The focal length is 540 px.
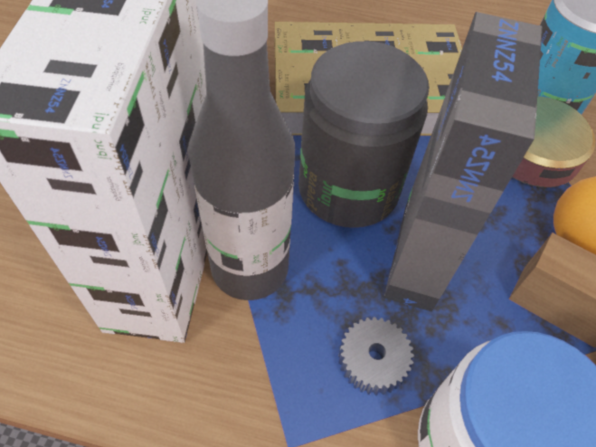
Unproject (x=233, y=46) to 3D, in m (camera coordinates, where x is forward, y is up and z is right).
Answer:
(0.229, 0.075, -0.027)

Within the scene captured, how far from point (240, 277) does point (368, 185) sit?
0.113 m

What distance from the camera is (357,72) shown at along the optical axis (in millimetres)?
363

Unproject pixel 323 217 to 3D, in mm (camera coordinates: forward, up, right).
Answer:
(436, 5, 21)

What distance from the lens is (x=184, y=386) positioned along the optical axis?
369mm

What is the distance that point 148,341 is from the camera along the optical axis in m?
0.385

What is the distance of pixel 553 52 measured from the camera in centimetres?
46.6

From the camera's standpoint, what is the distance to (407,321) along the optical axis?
0.399 meters

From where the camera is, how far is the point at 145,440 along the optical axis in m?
0.349

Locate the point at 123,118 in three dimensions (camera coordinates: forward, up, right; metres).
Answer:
(0.215, 0.042, -0.070)

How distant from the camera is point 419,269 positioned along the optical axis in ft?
1.184

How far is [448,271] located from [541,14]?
424 mm

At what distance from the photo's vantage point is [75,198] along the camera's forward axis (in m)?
0.244

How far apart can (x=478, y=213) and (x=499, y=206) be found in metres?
0.180

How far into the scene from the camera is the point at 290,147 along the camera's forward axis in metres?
0.298

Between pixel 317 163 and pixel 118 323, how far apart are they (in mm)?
177
